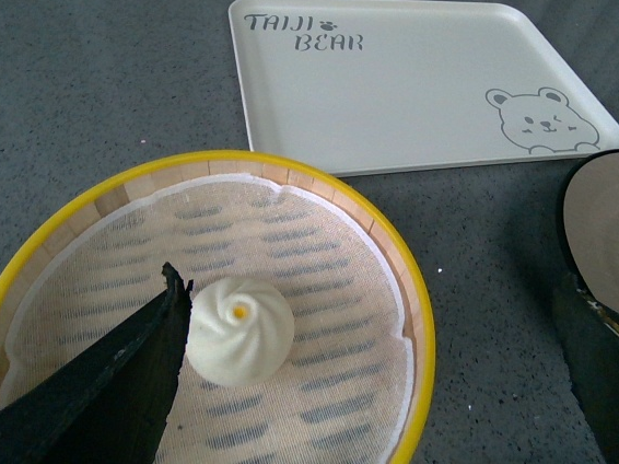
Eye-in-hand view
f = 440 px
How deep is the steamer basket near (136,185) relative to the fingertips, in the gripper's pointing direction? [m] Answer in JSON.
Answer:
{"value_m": 0.154}
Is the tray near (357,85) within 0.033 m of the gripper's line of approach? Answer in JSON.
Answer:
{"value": false}
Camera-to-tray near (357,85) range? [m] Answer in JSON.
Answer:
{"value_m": 0.452}
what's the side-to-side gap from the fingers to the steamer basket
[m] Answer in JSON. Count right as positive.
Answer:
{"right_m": -0.124}
